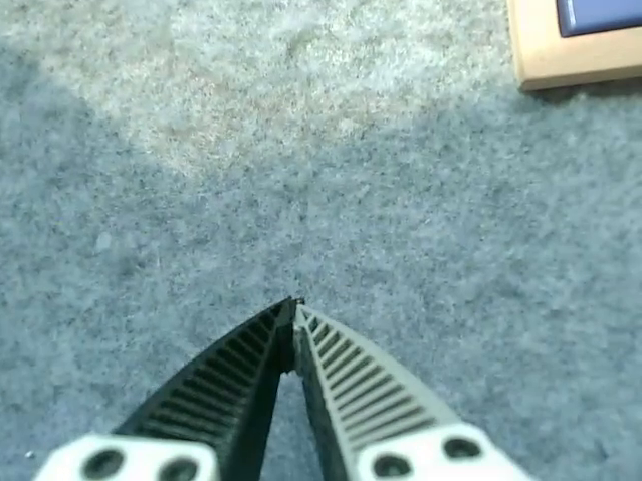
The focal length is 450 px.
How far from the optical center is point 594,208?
122mm

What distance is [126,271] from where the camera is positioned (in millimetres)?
145

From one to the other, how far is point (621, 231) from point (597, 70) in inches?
1.67

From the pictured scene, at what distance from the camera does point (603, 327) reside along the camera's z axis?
0.12 metres

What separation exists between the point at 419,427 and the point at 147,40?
0.462ft

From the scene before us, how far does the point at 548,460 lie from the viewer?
0.12 m

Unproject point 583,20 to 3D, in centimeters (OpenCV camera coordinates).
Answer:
(6.8, -5.7, 11.7)

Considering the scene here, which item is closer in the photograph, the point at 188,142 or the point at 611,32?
the point at 611,32

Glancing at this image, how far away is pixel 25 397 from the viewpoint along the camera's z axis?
0.492ft

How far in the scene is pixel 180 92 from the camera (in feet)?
0.48

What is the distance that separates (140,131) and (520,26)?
11.6 centimetres

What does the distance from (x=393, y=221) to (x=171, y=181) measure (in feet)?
0.23

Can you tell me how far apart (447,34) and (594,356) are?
9.7 centimetres

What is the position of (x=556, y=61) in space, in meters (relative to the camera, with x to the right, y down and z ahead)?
(0.061, -0.047, 0.119)

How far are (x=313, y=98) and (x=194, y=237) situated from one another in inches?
2.22

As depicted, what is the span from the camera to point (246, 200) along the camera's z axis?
0.14 metres

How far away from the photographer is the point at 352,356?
0.10 metres

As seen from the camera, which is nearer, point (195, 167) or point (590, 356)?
point (590, 356)

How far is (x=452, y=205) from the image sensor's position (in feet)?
0.42

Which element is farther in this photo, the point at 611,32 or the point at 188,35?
the point at 188,35

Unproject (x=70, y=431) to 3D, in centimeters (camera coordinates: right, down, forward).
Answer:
(-8.0, 6.1, 14.6)
